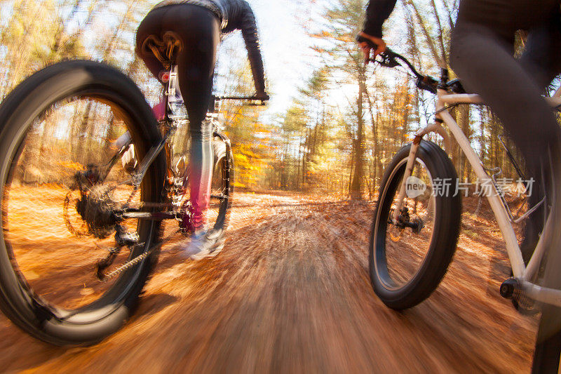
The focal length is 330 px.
The bicycle saddle at (x=163, y=47) — how wide is it in reality (centimetres)? Roughly is fine. Spell it out. -> fifteen centimetres
How long is the bicycle wheel at (x=415, y=227), measured along its longest visible side (centimetres)? Roughly is fine. Spell it out. -> sixty-six centimetres
If you stretched a string from the bicycle saddle at (x=163, y=47) straight to the bicycle wheel at (x=415, y=227), how long would it be (centimetres)? Roughly is fine. Spell it out. -> one hundred twenty-eight centimetres
